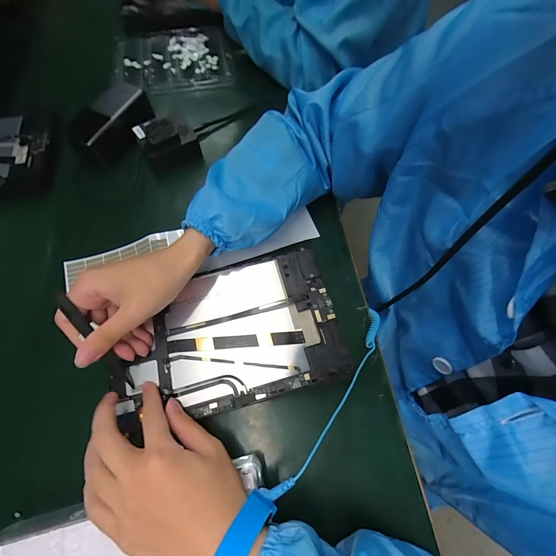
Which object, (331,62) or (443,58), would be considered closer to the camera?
(443,58)

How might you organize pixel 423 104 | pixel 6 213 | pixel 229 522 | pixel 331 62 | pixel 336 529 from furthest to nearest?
1. pixel 331 62
2. pixel 6 213
3. pixel 336 529
4. pixel 423 104
5. pixel 229 522

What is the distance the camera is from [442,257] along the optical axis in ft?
0.760

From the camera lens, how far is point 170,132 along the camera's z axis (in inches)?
15.13

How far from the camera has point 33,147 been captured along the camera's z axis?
1.332ft

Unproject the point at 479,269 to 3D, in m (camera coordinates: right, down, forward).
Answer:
(0.152, -0.007, 0.208)

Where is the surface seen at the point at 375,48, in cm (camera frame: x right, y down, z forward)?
(15.5, -36.5, 43.7)

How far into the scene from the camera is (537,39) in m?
0.155

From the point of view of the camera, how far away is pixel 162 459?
0.648 ft

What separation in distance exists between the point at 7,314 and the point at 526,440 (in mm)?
532

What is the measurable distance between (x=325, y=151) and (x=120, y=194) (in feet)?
0.992

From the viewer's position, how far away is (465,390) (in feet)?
0.976

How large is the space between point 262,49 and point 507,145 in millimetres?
430

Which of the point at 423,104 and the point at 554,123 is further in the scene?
the point at 423,104

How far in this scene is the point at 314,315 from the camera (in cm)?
30.0

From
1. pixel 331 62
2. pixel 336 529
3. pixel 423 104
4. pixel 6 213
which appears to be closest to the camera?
pixel 423 104

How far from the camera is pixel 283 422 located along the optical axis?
278 millimetres

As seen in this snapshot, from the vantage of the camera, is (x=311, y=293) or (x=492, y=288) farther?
(x=311, y=293)

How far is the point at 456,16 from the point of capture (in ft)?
0.659

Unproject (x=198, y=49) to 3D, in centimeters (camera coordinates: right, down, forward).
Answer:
(-14.9, -42.8, 51.6)

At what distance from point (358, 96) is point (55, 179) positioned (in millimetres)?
406

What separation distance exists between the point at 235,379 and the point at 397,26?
57.1 cm

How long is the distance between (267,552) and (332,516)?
0.293 feet
